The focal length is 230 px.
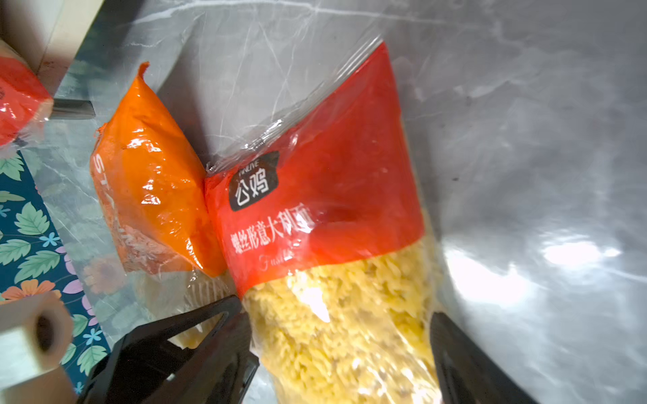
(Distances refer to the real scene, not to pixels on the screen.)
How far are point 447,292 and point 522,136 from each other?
3.44 inches

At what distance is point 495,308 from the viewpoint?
12.5cm

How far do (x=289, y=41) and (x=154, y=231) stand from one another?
17.8cm

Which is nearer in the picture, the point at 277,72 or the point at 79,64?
the point at 277,72

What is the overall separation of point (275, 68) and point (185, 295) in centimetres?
19.8

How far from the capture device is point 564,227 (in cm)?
10.5

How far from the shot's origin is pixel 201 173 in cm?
19.9

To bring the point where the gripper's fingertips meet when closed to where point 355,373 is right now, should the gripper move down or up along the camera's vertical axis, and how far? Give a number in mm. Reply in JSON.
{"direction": "down", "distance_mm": 38}

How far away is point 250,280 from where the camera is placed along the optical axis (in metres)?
0.144

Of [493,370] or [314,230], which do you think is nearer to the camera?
[493,370]

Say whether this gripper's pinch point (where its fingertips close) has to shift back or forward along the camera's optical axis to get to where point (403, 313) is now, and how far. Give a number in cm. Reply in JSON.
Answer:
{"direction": "forward", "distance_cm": 1.8}

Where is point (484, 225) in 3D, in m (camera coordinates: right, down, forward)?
(0.080, 0.014, 0.120)

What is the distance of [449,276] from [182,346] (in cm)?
21.9

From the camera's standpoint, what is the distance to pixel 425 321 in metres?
0.114

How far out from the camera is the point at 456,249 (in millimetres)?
129

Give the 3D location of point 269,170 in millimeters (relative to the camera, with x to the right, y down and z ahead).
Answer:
(-37, -15, 132)

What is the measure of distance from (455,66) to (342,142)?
0.065 metres

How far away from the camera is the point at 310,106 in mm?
154

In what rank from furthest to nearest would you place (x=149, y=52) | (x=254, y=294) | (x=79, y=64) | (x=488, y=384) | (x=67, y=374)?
1. (x=67, y=374)
2. (x=79, y=64)
3. (x=149, y=52)
4. (x=254, y=294)
5. (x=488, y=384)

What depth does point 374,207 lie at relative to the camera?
0.116 metres

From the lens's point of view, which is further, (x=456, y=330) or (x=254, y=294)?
(x=254, y=294)

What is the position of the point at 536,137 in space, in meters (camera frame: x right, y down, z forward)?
(0.092, -0.025, 0.103)

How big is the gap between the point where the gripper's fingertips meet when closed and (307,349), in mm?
50

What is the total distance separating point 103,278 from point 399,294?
2.122 ft

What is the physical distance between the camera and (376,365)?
0.383ft

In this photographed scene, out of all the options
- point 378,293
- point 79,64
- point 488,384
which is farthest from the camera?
point 79,64

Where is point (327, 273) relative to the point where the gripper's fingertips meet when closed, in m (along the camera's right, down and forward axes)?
(-0.004, -0.013, 0.025)
